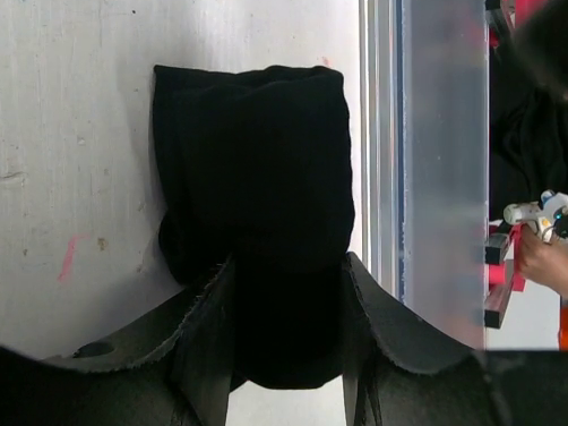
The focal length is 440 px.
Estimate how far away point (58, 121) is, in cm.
10.8
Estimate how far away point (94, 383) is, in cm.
4.5
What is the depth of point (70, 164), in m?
0.111
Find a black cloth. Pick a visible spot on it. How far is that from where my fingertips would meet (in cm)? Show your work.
Where the fingertips would meet: at (290, 259), depth: about 14.8 cm
Black cloth: at (254, 145), depth: about 12.5 cm
Forward = object depth - fingertip depth = 12.5 - 14.8 = -2.3 cm
Right of the fingertips: about -0.9 cm
Down from the fingertips: about -3.6 cm
Distance = sqrt(forward^2 + right^2 + down^2) = sqrt((-2.3)^2 + (-0.9)^2 + (-3.6)^2) = 4.4 cm
